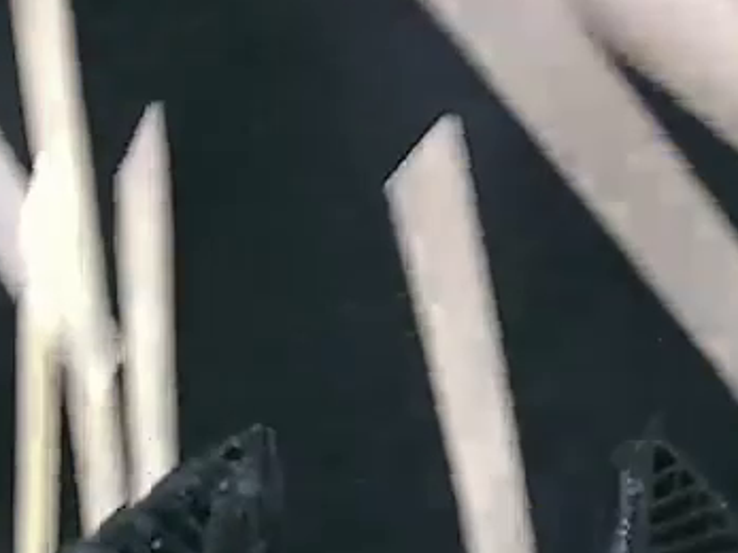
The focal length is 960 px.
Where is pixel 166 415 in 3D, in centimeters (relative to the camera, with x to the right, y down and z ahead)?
(-4.4, 3.1, 20.9)

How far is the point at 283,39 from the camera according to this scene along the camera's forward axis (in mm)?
215

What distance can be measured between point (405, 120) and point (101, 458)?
10.0 centimetres

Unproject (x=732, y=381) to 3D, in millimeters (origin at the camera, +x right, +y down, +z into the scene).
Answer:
(81, 24, 213)

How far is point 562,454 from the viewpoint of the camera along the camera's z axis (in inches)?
8.32

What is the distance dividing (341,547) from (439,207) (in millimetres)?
79

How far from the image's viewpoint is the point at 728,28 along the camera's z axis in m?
0.210

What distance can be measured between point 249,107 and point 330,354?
5.7cm

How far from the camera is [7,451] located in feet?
0.681

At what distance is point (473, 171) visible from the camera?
0.214 metres

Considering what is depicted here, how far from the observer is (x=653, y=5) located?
0.213 metres

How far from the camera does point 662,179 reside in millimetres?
215

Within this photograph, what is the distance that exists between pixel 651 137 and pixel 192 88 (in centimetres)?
10.2

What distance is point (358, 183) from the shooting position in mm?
213

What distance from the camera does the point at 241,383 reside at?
210mm

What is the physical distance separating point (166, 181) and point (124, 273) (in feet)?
0.072

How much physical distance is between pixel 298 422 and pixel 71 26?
9.9cm

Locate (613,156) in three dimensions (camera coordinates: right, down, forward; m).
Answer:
(0.054, -0.027, 0.215)
